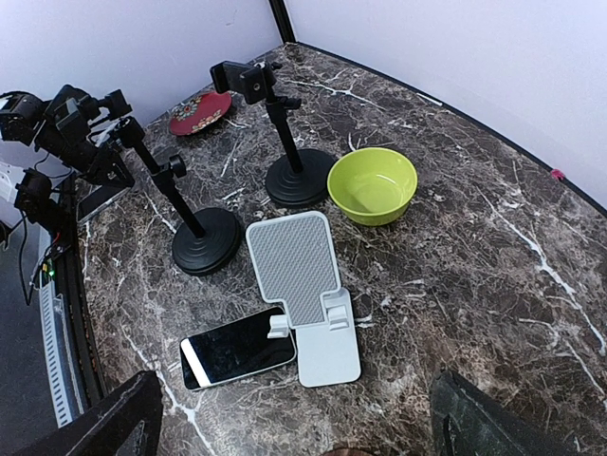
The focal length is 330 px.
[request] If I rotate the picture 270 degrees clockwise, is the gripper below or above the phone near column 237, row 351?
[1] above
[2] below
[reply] [1]
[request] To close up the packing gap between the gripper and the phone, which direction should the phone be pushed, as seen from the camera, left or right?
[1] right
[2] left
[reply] [1]
